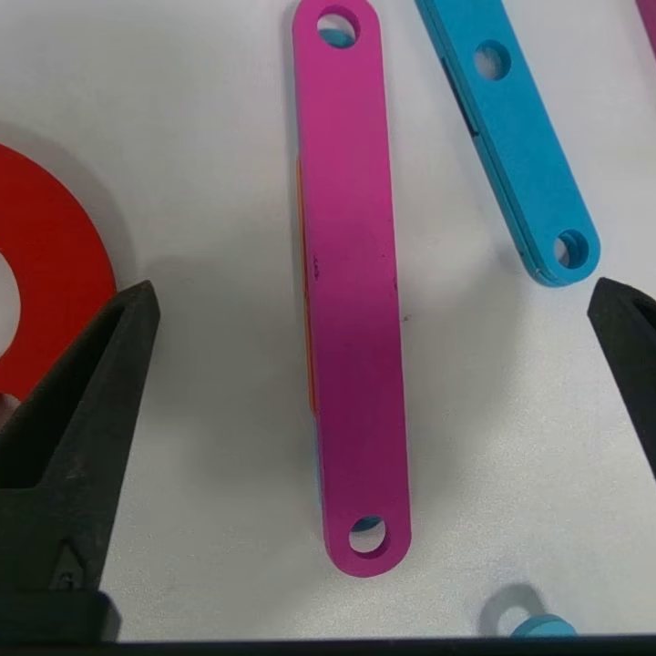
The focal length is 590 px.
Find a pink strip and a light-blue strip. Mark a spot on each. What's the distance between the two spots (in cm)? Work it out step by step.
Pink strip: pixel (354, 274), depth ~ 12.9 cm
Light-blue strip: pixel (517, 145), depth ~ 14.2 cm
Difference in the image plane ~ 5.1 cm
Depth difference = 14.2 - 12.9 = 1.3 cm
Distance = sqrt(difference in the image plane**2 + depth difference**2) = sqrt(5.1**2 + 1.3**2) = 5.3 cm
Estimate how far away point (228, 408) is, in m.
0.132
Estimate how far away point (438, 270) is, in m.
0.145
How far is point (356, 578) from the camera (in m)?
0.138
